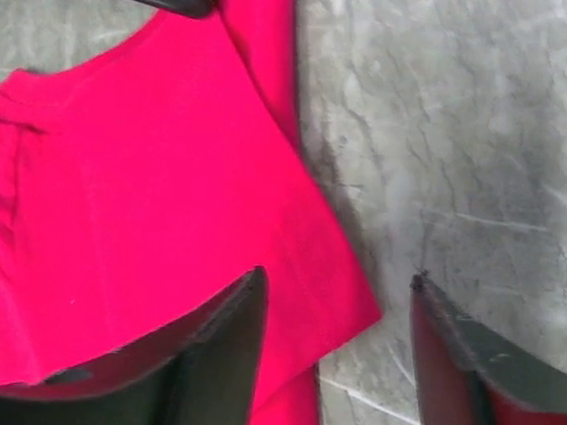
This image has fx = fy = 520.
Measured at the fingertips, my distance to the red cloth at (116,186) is 0.15 m.
